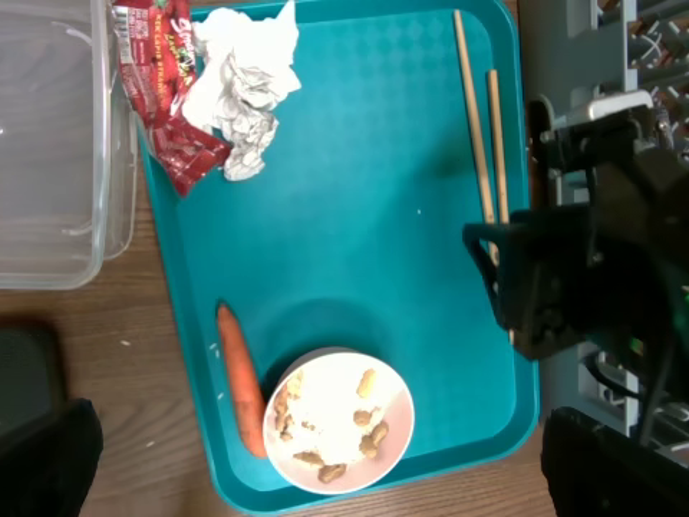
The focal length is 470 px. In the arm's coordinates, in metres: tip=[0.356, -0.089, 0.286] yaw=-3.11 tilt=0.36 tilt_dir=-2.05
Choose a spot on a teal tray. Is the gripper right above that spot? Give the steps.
Teal tray: at (319, 243)
Going straight down, the gripper lands at: (256, 249)
Gap right in the picture ≈ 0.051 m
Gap up in the picture ≈ 0.004 m
Picture right, in the arm's axes = (cos(yaw), sin(yaw)) = (cos(-3.11), sin(-3.11)) = (-1.000, -0.032)
Picture up, in the arm's axes = (-sin(yaw), cos(yaw)) = (0.032, -1.000)
Move = gap right * picture right + gap up * picture up = 0.051 * (-1.000, -0.032) + 0.004 * (0.032, -1.000) = (-0.051, -0.006) m
New position = tip + move = (0.356, -0.089) + (-0.051, -0.006) = (0.305, -0.095) m
Distance to move = sqrt((-0.051)^2 + (-0.006)^2) = 0.051 m
Lined up (within 0.02 m)? 0.051 >= 0.02, so no
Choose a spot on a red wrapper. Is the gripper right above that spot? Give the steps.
Red wrapper: at (151, 20)
Going straight down, the gripper lands at: (256, 249)
Gap right in the picture ≈ -0.069 m
Gap up in the picture ≈ 0.157 m
Picture right, in the arm's axes = (cos(yaw), sin(yaw)) = (cos(-3.11), sin(-3.11)) = (-1.000, -0.032)
Picture up, in the arm's axes = (-sin(yaw), cos(yaw)) = (0.032, -1.000)
Move = gap right * picture right + gap up * picture up = -0.069 * (-1.000, -0.032) + 0.157 * (0.032, -1.000) = (0.074, -0.155) m
New position = tip + move = (0.356, -0.089) + (0.074, -0.155) = (0.430, -0.244) m
Distance to move = sqrt(0.074^2 + (-0.155)^2) = 0.172 m
Lined up (within 0.02 m)? 0.172 >= 0.02, so no
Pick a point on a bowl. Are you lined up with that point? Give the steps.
Bowl: at (339, 365)
Going straight down, the gripper lands at: (256, 249)
Gap right in the picture ≈ 0.067 m
Gap up in the picture ≈ -0.097 m
Picture right, in the arm's axes = (cos(yaw), sin(yaw)) = (cos(-3.11), sin(-3.11)) = (-1.000, -0.032)
Picture up, in the arm's axes = (-sin(yaw), cos(yaw)) = (0.032, -1.000)
Move = gap right * picture right + gap up * picture up = 0.067 * (-1.000, -0.032) + (-0.097) * (0.032, -1.000) = (-0.070, 0.095) m
New position = tip + move = (0.356, -0.089) + (-0.070, 0.095) = (0.286, 0.006) m
Distance to move = sqrt((-0.070)^2 + 0.095^2) = 0.118 m
Lined up (within 0.02 m)? 0.118 >= 0.02, so no
